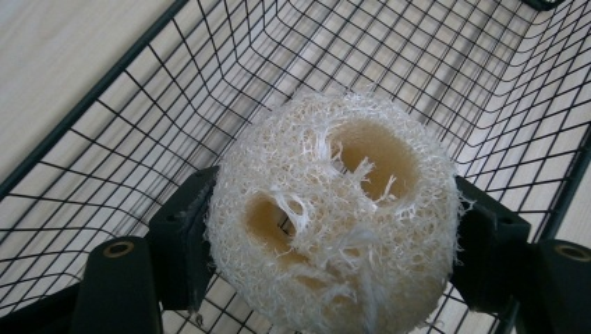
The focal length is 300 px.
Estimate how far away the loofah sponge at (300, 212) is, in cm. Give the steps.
Actual span ≈ 5.9 cm
Opposite edges: (211, 212), (457, 212)
Span in pixels = 457 − 211 = 246 px
Depth = focal length × actual span ÷ span in pixels = 300 × 5.9 ÷ 246 = 7.2 cm
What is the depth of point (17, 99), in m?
0.170
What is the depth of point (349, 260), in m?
0.065
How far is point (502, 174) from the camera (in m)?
0.185
